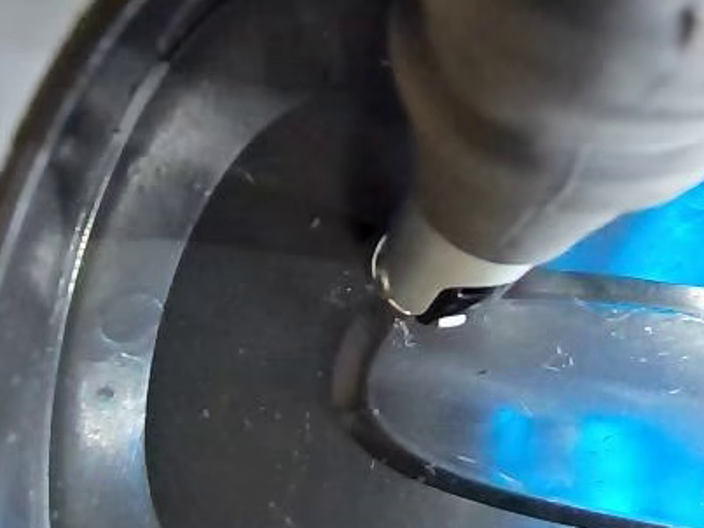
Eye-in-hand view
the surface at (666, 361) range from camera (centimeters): 13.1
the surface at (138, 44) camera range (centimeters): 8.4
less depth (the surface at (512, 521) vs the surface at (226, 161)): surface at (226, 161)
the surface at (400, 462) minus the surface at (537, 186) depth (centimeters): 6.2
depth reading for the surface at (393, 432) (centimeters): 12.6
